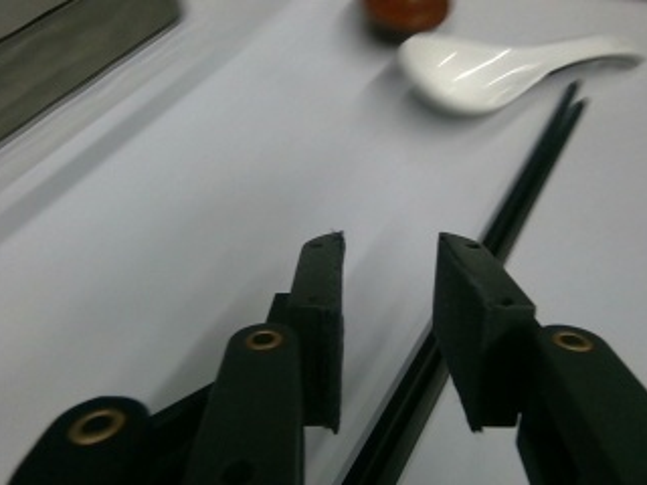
Q1. Determine whether the spot at pixel x=591, y=455 is positioned farther from the camera than the spot at pixel x=468, y=21. Return a boolean.
A1. False

Q2. Which is further into the scene, the spot at pixel x=316, y=306 or the spot at pixel x=271, y=152?
A2. spot at pixel x=271, y=152

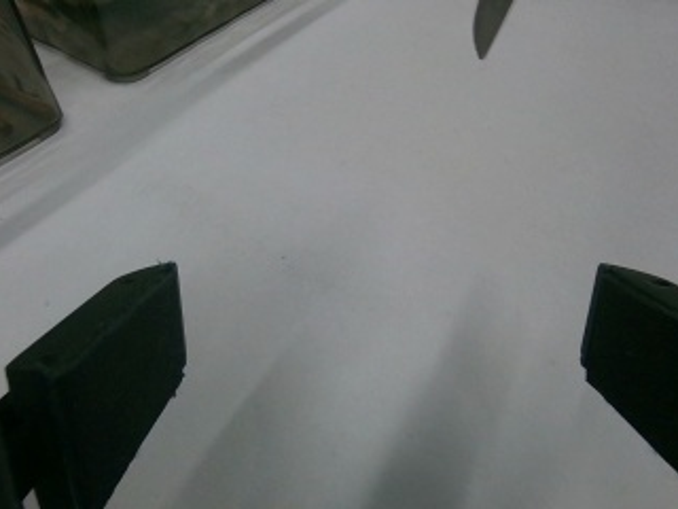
Q3. Determine whether the spot at pixel x=200, y=168 is positioned farther from the camera than the spot at pixel x=39, y=34. Return a boolean.
A3. False

Q4. Which is further into the scene, the spot at pixel x=522, y=406 or the spot at pixel x=560, y=283?
A4. spot at pixel x=560, y=283

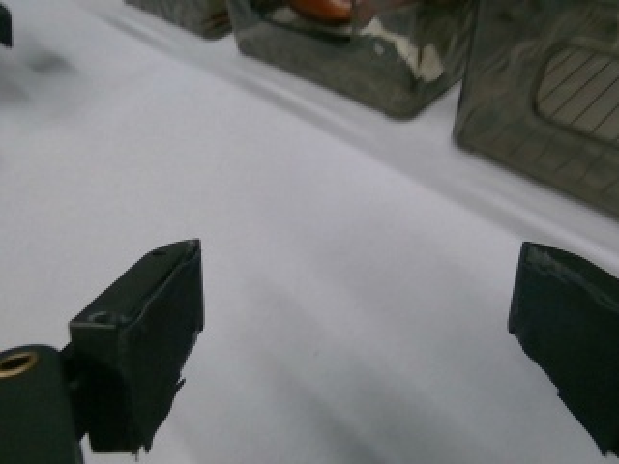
Q5. Determine whether the spot at pixel x=211, y=333 is positioned farther from the camera than the spot at pixel x=401, y=80. Return a boolean.
A5. False

Q6. Which is further into the scene, the spot at pixel x=132, y=263 or the spot at pixel x=20, y=43?
A6. spot at pixel x=20, y=43

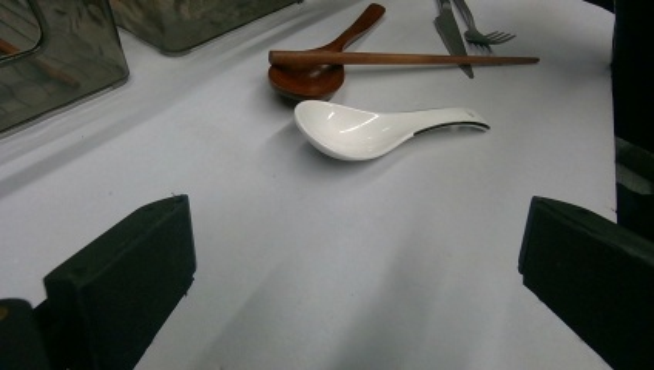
Q7. Determine whether the spot at pixel x=320, y=108 is positioned farther from the camera than the spot at pixel x=343, y=236. Return a boolean.
A7. True

Q8. Which is further into the scene, the spot at pixel x=323, y=185 or the spot at pixel x=549, y=48?
A8. spot at pixel x=549, y=48

